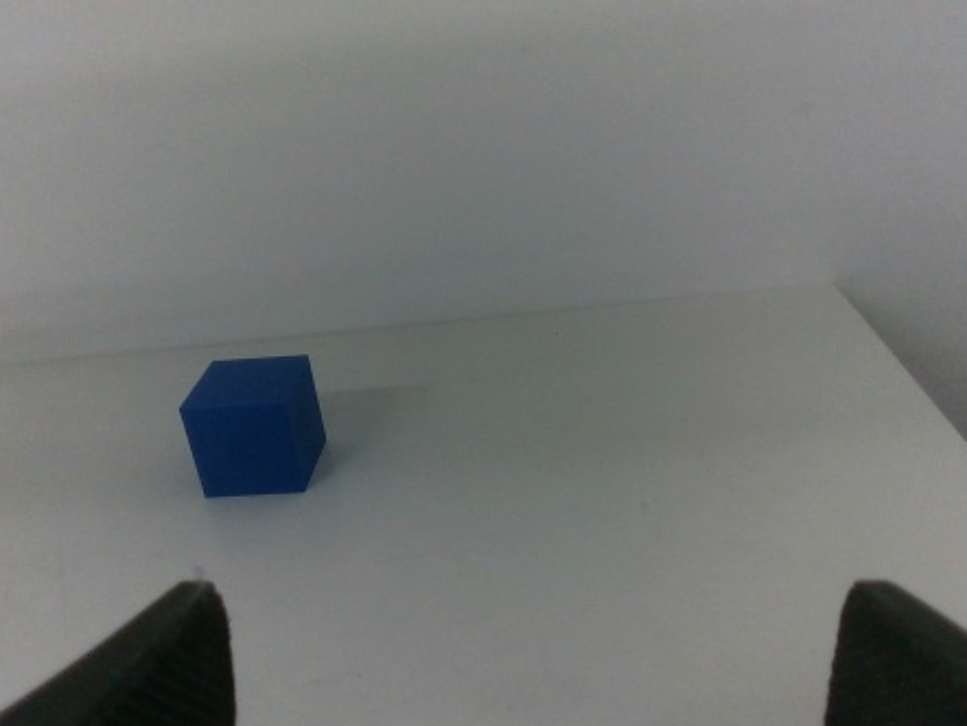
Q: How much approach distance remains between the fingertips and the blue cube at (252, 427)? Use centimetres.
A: 33.2 cm in the pointing direction.
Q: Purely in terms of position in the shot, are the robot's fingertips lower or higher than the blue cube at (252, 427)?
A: The robot's fingertips are lower in the shot.
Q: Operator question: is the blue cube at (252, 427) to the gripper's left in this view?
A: yes
